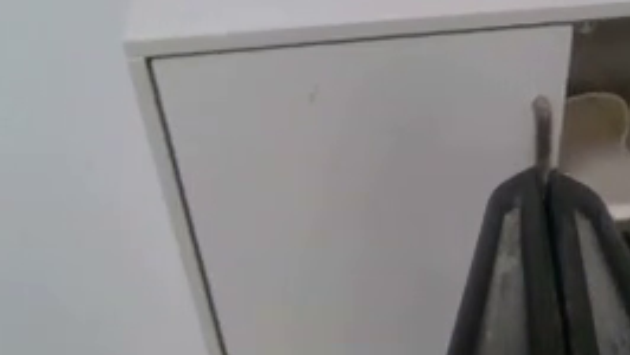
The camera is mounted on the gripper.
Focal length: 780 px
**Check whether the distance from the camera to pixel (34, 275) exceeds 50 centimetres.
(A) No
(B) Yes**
B

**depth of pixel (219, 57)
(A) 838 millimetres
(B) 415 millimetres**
B

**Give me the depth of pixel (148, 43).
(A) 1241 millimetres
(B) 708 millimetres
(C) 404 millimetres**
C

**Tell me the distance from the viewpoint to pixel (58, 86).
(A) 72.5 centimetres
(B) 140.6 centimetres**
A

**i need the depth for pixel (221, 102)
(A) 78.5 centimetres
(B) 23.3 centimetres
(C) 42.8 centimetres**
C

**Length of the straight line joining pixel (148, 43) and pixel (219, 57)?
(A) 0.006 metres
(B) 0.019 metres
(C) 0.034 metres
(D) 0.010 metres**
C

